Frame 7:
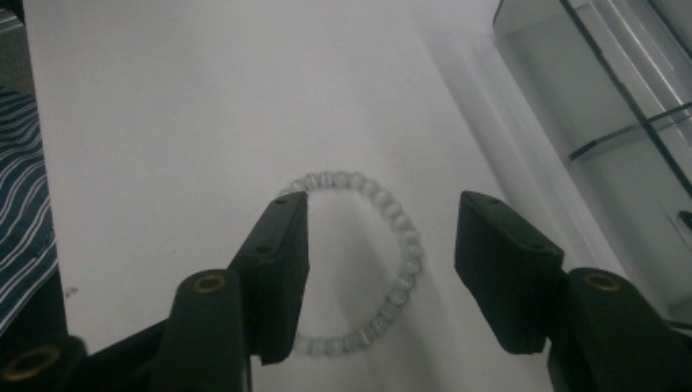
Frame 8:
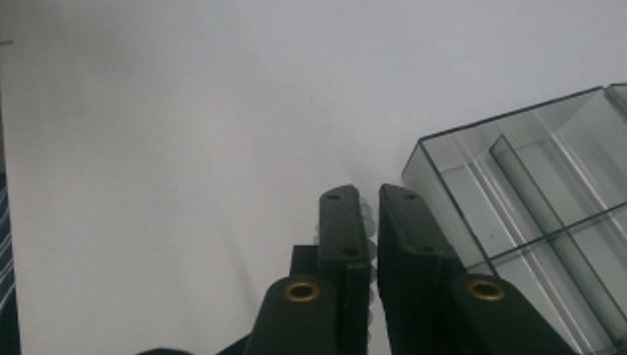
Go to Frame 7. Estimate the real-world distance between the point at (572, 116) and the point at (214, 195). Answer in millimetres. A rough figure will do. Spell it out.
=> One hundred thirty-four millimetres.
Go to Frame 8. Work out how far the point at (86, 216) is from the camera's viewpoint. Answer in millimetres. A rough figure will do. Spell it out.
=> Two hundred fifteen millimetres.
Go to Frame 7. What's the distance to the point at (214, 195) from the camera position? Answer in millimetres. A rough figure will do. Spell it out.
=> One hundred forty millimetres.
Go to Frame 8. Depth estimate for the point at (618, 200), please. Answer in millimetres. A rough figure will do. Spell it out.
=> Two hundred forty-five millimetres.
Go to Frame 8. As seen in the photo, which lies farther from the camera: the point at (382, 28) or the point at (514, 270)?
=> The point at (382, 28).
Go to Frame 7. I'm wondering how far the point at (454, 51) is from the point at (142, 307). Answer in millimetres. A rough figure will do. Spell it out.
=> One hundred sixty millimetres.
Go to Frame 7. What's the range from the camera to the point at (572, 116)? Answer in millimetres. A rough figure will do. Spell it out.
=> One hundred twenty-one millimetres.
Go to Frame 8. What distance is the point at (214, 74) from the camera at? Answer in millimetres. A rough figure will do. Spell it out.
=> Two hundred sixty-nine millimetres.
